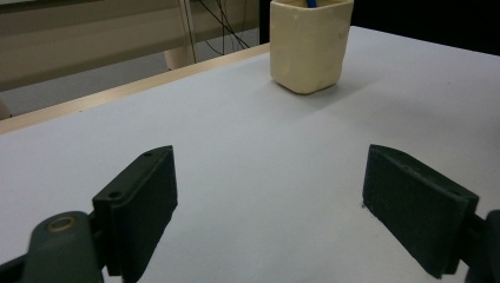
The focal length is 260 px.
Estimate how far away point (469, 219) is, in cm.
6.5
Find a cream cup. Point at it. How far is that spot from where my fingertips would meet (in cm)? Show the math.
Where the fingertips would meet: at (271, 158), depth: about 11.4 cm
Cream cup: at (309, 44), depth: about 30.6 cm
Forward = object depth - fingertip depth = 30.6 - 11.4 = 19.2 cm
Right of the fingertips: about 6.2 cm
Down from the fingertips: about -12.4 cm
Straight-line distance = sqrt(forward^2 + right^2 + down^2) = sqrt(19.2^2 + 6.2^2 + (-12.4)^2) = 23.7 cm
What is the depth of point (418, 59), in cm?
43.7
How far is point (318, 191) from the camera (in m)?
0.225
